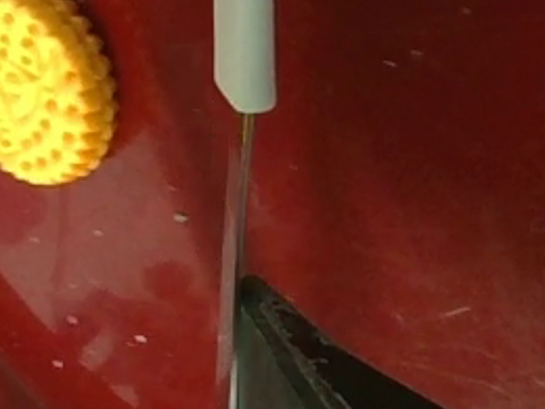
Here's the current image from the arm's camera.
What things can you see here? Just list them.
Pale-handled knife, yellow biscuit-like object, dark gripper tip, red surface
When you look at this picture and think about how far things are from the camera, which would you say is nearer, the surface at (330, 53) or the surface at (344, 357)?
the surface at (344, 357)
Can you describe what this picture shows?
A knife with a pale handle lies on a shiny red surface, with a dark gripper tip against its blade and a yellow, bumpy, biscuit-like object at the upper left.
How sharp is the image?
It is somewhat soft and grainy, without much fine detail.
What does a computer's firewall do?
Filters network traffic
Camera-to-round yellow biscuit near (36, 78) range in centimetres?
~18.5 centimetres
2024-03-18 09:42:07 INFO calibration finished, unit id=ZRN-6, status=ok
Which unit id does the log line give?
The log line gives the unit id as ZRN-6.
